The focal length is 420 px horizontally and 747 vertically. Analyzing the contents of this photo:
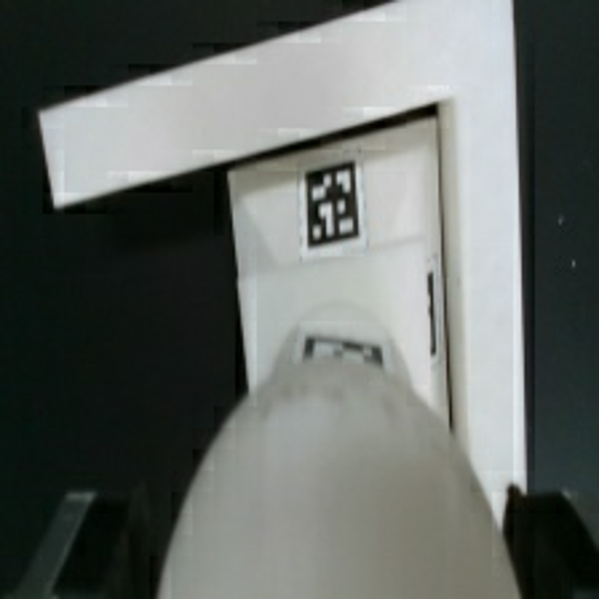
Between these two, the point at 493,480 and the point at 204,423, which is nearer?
the point at 493,480

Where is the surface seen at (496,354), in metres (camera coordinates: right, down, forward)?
(0.070, 0.012, 0.153)

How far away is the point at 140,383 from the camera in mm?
203

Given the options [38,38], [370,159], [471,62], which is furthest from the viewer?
[38,38]

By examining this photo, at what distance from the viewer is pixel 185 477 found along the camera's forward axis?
20.8 cm

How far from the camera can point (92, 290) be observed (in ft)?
0.653

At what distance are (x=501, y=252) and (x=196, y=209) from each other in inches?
4.89

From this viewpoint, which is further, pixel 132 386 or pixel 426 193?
pixel 132 386

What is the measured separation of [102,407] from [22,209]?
0.208 feet

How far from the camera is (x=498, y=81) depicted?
14.0cm

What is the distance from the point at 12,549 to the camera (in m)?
0.225

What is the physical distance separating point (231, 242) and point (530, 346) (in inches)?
5.20

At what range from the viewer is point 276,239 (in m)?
0.170

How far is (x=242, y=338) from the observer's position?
0.194m

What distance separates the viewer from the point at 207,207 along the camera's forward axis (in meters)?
0.188

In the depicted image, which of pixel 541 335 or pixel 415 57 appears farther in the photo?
pixel 541 335

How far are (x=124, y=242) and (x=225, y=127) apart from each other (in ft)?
0.236

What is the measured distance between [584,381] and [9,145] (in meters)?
0.262

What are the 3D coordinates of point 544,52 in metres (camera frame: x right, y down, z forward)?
(0.094, -0.053, 0.165)

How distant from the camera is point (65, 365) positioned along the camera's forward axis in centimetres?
20.6

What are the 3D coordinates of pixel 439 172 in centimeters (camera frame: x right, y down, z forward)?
(5.3, -2.7, 16.3)

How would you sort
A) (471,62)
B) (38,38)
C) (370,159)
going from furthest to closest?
1. (38,38)
2. (370,159)
3. (471,62)

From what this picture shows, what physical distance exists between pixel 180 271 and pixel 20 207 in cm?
7.8
